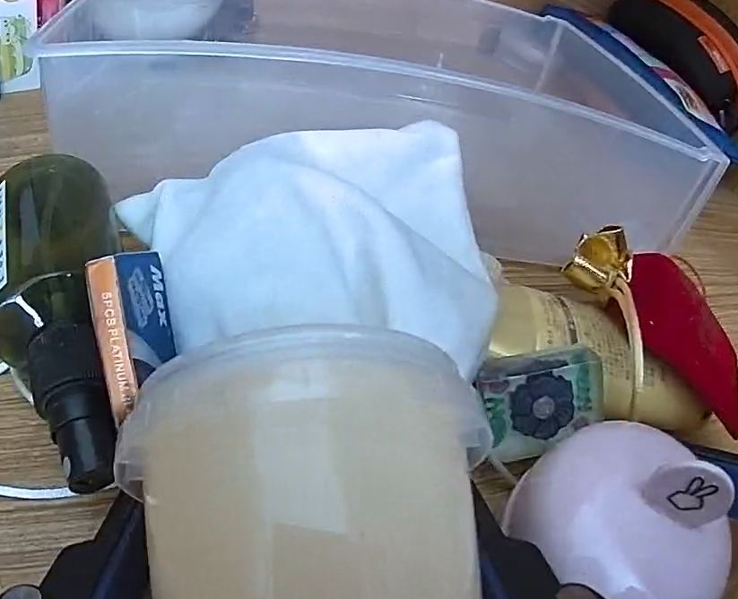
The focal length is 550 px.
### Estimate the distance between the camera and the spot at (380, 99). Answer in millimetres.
162 mm.

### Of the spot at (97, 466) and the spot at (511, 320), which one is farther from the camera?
The spot at (511, 320).

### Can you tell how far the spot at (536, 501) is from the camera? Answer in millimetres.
112 mm.

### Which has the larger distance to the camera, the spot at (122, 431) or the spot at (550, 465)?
The spot at (550, 465).

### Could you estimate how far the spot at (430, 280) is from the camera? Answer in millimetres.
129 mm.

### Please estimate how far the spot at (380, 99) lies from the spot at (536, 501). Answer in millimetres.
121 mm.

